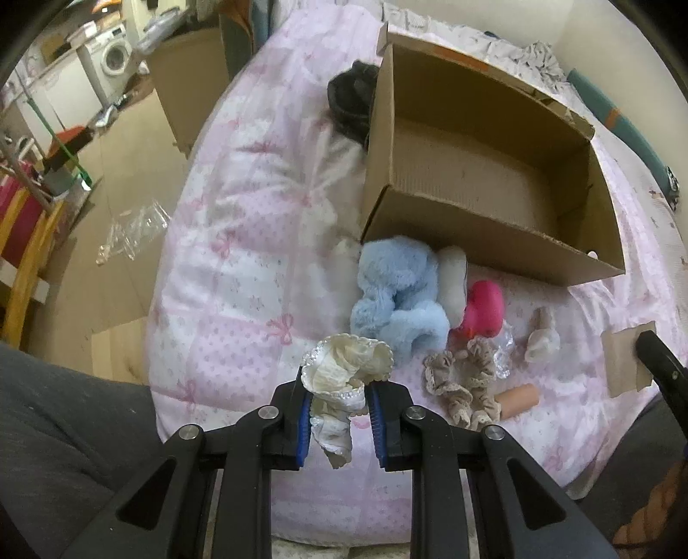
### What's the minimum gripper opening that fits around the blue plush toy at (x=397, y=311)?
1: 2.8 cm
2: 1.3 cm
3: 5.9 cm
3

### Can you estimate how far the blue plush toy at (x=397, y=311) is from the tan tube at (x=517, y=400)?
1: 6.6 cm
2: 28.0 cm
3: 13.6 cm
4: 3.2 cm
3

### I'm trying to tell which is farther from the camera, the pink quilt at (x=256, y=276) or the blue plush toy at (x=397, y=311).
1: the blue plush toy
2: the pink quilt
2

